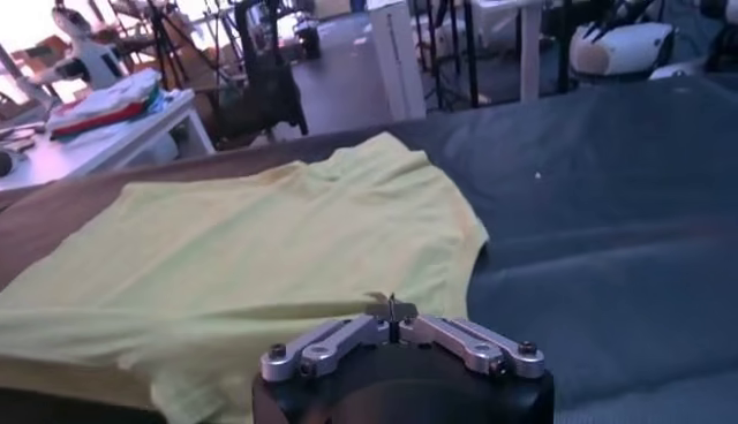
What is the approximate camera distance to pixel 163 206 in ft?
1.843

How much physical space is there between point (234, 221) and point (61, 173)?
628mm

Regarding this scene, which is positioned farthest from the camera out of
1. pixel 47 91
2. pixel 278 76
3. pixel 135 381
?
pixel 47 91

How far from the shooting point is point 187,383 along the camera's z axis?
0.267 meters

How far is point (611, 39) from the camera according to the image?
2.237m

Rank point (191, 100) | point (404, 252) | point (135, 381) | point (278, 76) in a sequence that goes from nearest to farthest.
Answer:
point (135, 381) < point (404, 252) < point (191, 100) < point (278, 76)

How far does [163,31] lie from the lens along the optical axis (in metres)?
2.622

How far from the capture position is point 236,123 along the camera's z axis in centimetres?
191.5

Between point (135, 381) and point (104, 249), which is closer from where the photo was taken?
point (135, 381)

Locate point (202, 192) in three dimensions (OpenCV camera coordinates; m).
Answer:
(-0.255, -0.038, 0.571)

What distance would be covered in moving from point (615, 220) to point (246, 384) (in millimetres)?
340

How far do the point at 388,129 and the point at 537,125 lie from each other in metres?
0.220

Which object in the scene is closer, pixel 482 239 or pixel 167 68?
pixel 482 239

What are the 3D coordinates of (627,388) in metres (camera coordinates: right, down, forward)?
(0.155, 0.103, 0.227)

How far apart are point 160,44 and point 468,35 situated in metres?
2.116

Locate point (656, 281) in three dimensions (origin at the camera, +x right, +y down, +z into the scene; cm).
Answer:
(21.3, 4.7, 28.0)

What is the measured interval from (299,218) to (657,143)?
414mm

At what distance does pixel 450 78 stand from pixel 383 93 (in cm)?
56.6

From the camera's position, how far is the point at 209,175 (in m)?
0.625

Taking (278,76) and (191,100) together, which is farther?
(278,76)

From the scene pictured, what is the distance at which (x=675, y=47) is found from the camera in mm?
2375

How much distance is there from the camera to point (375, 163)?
51.6cm

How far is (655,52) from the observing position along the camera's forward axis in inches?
86.95
